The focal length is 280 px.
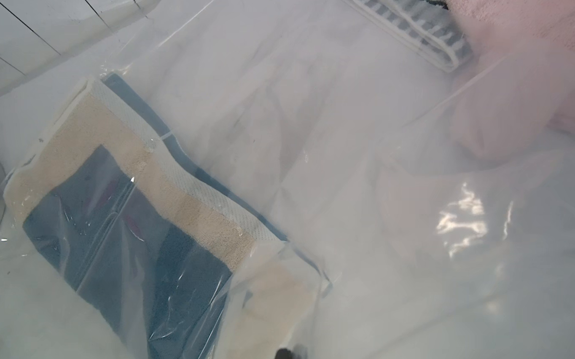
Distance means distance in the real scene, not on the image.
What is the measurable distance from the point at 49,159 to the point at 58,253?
10.1 cm

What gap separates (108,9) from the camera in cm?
38.0

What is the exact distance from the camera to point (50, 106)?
1.148ft

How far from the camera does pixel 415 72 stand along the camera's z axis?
0.32 metres

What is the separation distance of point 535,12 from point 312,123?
24.3 cm

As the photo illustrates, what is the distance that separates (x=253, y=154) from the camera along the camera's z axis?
12.18 inches

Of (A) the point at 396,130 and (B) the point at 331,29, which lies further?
(B) the point at 331,29

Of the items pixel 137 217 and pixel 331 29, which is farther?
pixel 331 29

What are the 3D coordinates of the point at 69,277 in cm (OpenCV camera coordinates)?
(-23.2, 9.8, 28.9)

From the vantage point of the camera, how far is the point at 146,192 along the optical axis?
11.79 inches

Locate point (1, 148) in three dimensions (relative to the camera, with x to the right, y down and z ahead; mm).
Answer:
(-354, -35, 340)

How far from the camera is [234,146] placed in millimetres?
313

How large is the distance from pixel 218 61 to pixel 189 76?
0.123 ft

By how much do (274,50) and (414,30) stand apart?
0.15 metres

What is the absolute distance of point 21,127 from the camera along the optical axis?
34.6cm

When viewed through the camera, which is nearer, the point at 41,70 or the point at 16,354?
the point at 16,354

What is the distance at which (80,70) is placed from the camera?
1.181 feet

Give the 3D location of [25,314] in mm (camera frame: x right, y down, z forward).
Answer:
(-279, 135, 284)

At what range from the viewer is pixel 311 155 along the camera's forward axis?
12.02 inches

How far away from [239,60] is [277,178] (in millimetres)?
144
